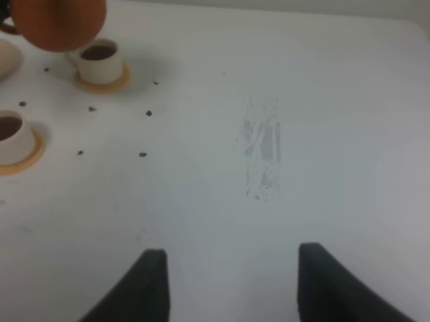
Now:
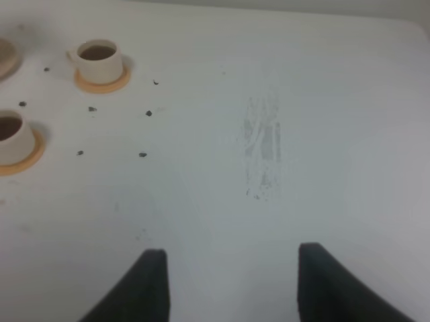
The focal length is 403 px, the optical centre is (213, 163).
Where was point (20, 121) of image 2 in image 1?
[20, 120]
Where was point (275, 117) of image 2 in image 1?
[275, 117]
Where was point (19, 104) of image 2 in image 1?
[19, 104]
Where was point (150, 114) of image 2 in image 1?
[150, 114]
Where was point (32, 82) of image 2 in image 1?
[32, 82]
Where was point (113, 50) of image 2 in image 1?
[114, 50]
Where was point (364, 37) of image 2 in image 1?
[364, 37]
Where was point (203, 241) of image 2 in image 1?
[202, 241]
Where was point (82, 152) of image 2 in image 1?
[82, 152]
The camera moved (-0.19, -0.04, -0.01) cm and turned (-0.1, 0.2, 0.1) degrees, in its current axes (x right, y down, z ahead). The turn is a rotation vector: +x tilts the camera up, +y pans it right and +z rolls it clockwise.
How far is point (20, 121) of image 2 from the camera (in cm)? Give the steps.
Match in image 1: (20, 120)
Lens distortion: small
Without the rotation = (20, 120) rotated by (0.1, -0.2, -0.1) degrees = (18, 120)
Disparity in x = 18 - 20 = -2 px, too small to triangulate
Depth by eye ≈ 43.4 cm
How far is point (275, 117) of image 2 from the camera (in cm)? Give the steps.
Match in image 1: (275, 117)
Lens distortion: small
Without the rotation = (275, 117) rotated by (0.1, -0.2, -0.1) degrees = (273, 116)
Disparity in x = 273 - 275 = -2 px, too small to triangulate
Depth by eye ≈ 49.6 cm
